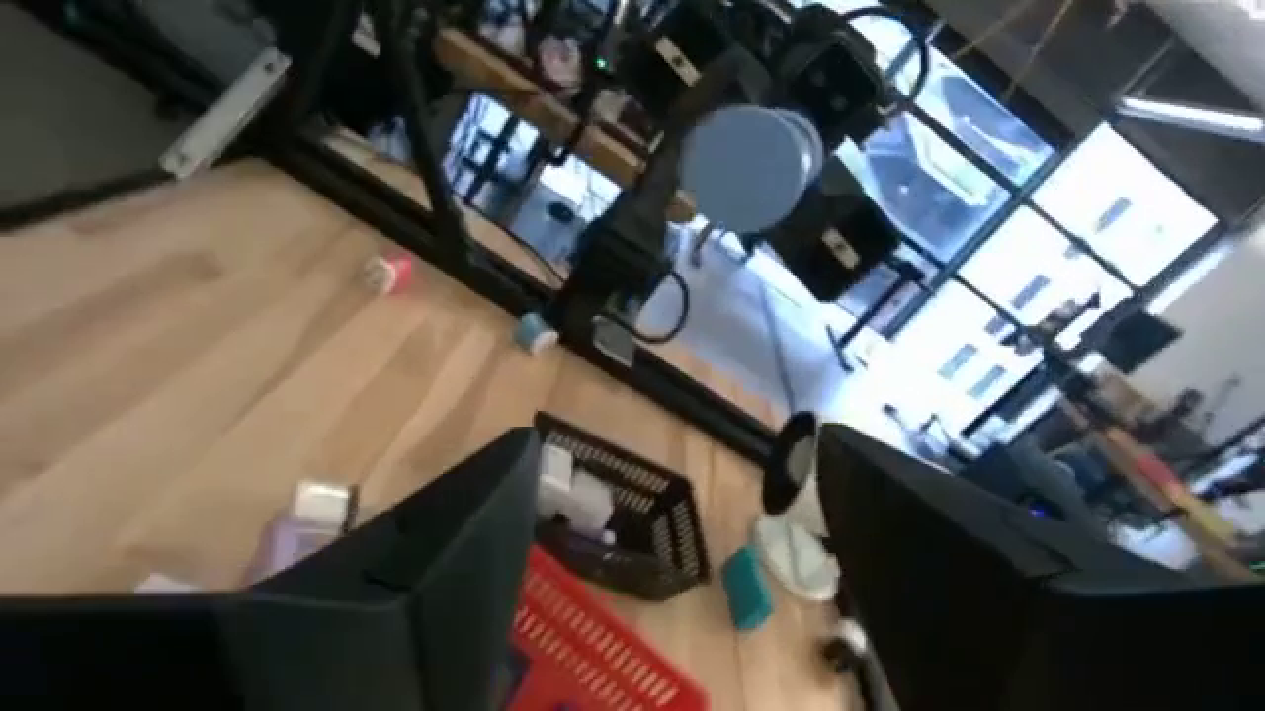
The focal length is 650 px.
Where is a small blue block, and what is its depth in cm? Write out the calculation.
Position in the image: (744, 583)
Edge pixels: (733, 553), (758, 626)
Size in pixels = √((758 - 733)² + (626 - 553)²) = 77 px
Physical size ≈ 6.3 cm
Distance from the camera = focal length × physical size / size in pixels = 650 × 6.3 / 77 = 53.2 cm
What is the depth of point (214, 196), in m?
0.56
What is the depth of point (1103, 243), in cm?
420.2
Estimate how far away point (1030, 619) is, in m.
0.06
